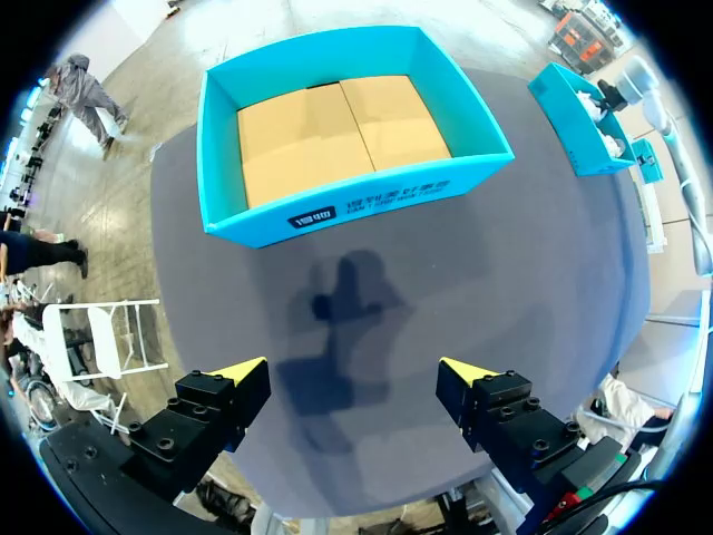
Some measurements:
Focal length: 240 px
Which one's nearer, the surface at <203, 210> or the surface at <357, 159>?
The surface at <203, 210> is the nearer one.
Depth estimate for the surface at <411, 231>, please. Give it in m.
0.354 meters.
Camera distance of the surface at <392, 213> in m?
It's about 0.353 meters away.
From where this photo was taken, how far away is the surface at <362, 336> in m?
About 0.350 meters from the camera.
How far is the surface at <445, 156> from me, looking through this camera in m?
I'd say 0.354 meters.
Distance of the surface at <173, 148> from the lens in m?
It's 0.341 meters away.
